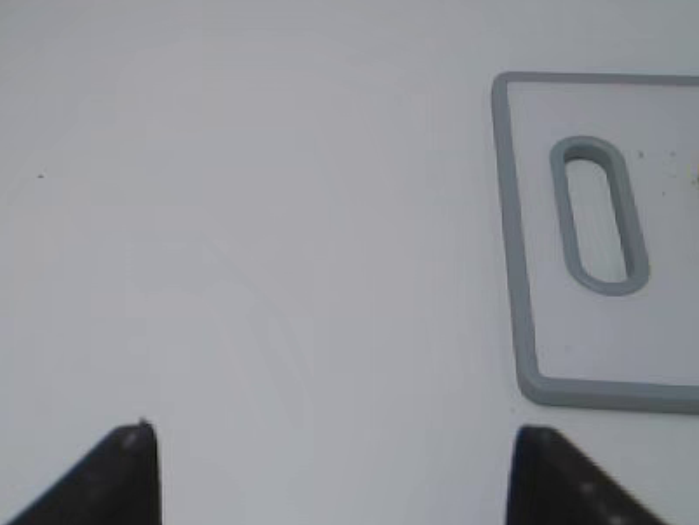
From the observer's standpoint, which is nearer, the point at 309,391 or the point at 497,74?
the point at 309,391

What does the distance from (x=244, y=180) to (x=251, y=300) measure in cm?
8.4

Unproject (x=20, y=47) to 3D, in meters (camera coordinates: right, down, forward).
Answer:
(-0.212, -0.138, 0.546)

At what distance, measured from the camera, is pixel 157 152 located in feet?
1.583

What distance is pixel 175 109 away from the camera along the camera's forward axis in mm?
507

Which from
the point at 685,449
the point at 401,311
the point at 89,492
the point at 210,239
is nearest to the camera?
the point at 89,492

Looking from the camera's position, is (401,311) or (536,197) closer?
(401,311)

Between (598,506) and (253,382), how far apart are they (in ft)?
0.983

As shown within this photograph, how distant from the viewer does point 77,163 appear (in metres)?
0.477

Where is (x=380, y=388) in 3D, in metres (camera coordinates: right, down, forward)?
(0.014, 0.057, 0.385)

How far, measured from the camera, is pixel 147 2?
22.79 inches

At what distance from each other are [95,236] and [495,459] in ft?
0.756

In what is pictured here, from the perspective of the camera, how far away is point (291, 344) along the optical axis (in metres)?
0.399

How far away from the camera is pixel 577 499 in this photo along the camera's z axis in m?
0.097

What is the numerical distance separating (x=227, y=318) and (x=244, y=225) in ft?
0.196

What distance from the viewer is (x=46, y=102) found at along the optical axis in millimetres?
511

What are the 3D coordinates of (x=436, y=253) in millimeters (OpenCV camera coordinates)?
(44, -4, 436)

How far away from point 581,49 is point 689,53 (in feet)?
0.213

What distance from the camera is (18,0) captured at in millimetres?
580

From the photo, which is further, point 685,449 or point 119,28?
point 119,28

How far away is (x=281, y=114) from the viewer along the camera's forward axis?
19.85 inches

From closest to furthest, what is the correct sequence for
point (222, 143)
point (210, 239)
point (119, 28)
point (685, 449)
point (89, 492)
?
point (89, 492) → point (685, 449) → point (210, 239) → point (222, 143) → point (119, 28)

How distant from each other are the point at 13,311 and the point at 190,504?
13.8 centimetres
